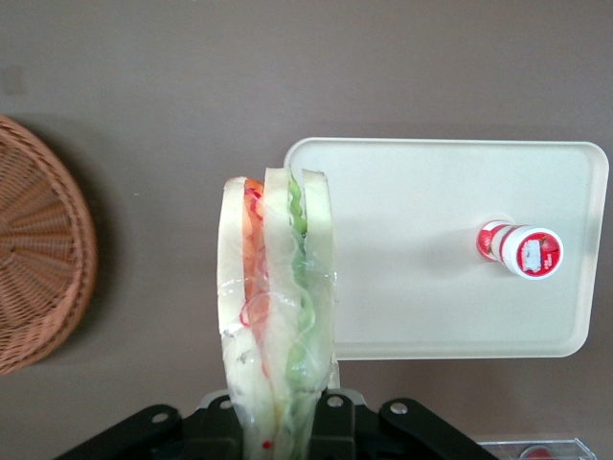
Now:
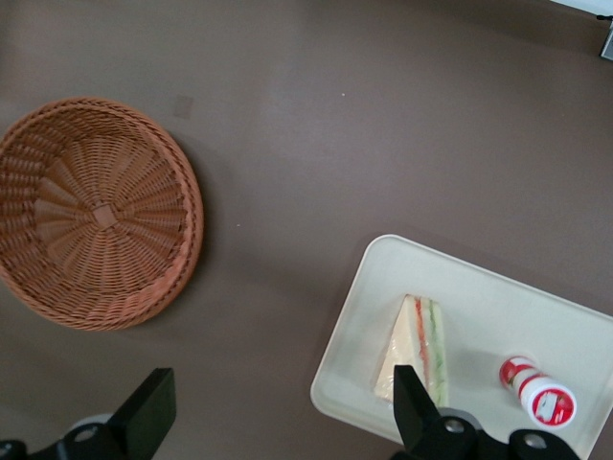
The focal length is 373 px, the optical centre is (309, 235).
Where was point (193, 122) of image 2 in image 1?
[33, 93]
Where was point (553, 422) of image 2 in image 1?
[544, 269]
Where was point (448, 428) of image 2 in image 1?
on the gripper
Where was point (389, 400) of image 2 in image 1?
[372, 319]
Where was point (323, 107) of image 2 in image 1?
[175, 21]
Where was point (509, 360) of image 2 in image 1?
[482, 229]
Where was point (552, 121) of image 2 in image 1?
out of view
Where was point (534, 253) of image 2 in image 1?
[468, 102]
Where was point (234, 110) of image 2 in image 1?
[74, 62]
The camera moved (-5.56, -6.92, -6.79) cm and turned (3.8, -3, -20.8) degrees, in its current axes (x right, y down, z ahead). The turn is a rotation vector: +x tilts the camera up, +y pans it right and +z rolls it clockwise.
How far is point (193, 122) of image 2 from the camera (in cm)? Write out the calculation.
In image 1: (33, 93)
Lens distortion: small
With the camera's turn undone = (33, 93) rotated by (-3.8, 3, 20.8) degrees = (128, 45)
Parallax in y = 45 - 122 = -77 px
Pixels from centre = 45 - 235 = -190 px
Depth = (focal length * move down - pixels from centre * move ahead) / parallax = (373 * (-6.92) - (-190) * (-6.79)) / (-77) = (-2581.16 - 1290.1) / (-77) = -3871.26 / (-77) = 50.3 cm
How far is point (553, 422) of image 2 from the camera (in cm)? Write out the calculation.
In image 1: (544, 269)
Lens distortion: small
With the camera's turn undone = (544, 269) rotated by (-3.8, 3, 20.8) degrees = (542, 385)
Parallax in y = 385 - 422 = -37 px
Pixels from centre = 385 - 235 = 150 px
Depth = (focal length * move down - pixels from centre * move ahead) / parallax = (373 * (-6.92) - 150 * (-6.79)) / (-37) = (-2581.16 - (-1018.5)) / (-37) = -1562.66 / (-37) = 42.2 cm
